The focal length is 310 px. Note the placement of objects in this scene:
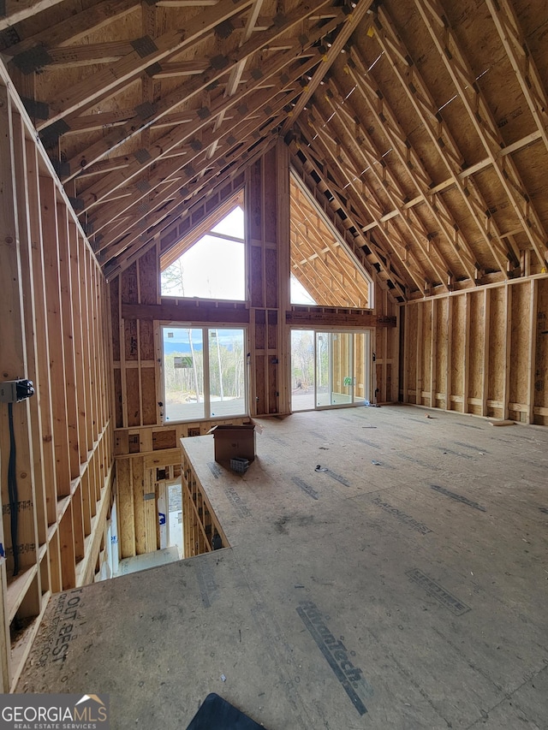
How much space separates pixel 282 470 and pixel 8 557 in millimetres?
2840

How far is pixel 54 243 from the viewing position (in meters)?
2.49

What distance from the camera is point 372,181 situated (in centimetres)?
738

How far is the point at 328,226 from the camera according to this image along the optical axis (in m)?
8.70

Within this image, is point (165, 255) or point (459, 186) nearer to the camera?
point (459, 186)

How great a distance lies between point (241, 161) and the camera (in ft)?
22.3

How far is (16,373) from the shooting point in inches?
65.9

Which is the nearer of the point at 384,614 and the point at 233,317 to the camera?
the point at 384,614

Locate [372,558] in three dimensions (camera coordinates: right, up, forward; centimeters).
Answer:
(73, -144, 232)

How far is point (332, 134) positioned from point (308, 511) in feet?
25.7

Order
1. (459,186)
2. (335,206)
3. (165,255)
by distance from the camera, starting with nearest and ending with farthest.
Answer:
(459,186)
(165,255)
(335,206)

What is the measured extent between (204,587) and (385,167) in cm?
792

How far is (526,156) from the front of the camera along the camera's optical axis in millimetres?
5188

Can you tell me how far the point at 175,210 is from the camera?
19.4ft

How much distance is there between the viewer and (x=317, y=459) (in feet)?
14.6

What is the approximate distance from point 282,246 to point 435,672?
7727 millimetres

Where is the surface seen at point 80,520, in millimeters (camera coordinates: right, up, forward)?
(-1818, -1467, 2941)

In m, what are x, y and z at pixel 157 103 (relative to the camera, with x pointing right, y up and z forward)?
(-0.99, 2.21, 2.65)

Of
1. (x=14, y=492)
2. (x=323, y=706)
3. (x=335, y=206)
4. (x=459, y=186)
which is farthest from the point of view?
(x=335, y=206)

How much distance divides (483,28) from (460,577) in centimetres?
674

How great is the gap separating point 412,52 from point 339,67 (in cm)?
141

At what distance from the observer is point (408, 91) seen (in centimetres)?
512

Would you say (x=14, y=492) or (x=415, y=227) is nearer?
(x=14, y=492)
